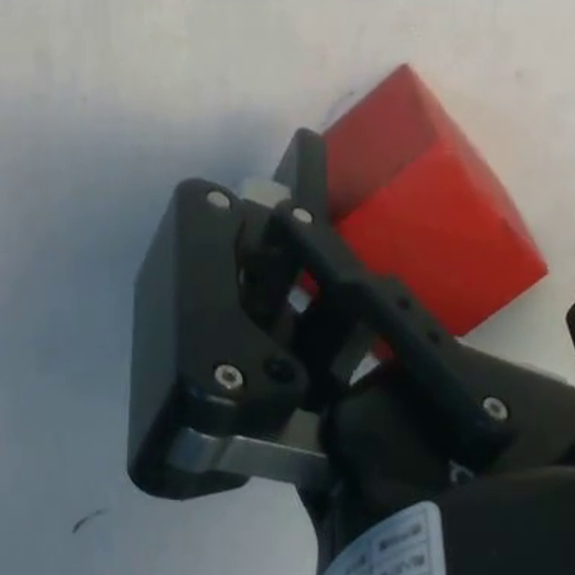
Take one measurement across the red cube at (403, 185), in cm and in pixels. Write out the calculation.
Physical size ≈ 6.8 cm
Endpoints: (347, 111), (497, 309)
Size in pixels = √((497 - 347)² + (309 - 111)²) = 248 px
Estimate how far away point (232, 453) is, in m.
0.148
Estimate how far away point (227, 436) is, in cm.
14.5
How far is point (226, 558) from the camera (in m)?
0.359
